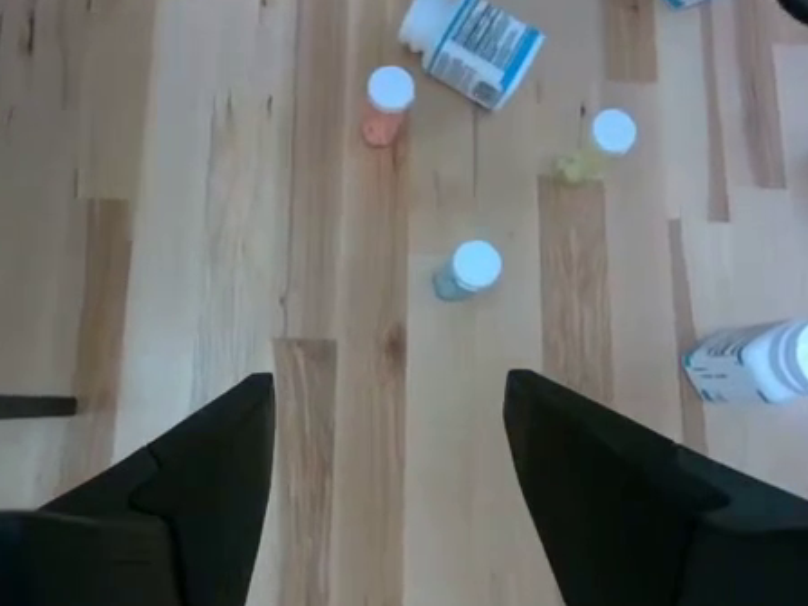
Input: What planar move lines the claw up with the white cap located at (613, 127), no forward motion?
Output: 14.9 cm right; 3.3 cm up
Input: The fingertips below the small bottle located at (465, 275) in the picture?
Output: yes
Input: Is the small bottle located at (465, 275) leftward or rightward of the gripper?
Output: right
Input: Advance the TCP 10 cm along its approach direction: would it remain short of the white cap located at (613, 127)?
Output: yes
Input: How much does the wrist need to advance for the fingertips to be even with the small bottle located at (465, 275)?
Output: roughly 20.4 cm
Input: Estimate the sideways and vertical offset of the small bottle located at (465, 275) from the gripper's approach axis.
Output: 5.8 cm right; 4.1 cm down
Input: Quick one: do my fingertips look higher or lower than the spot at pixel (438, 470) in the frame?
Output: higher
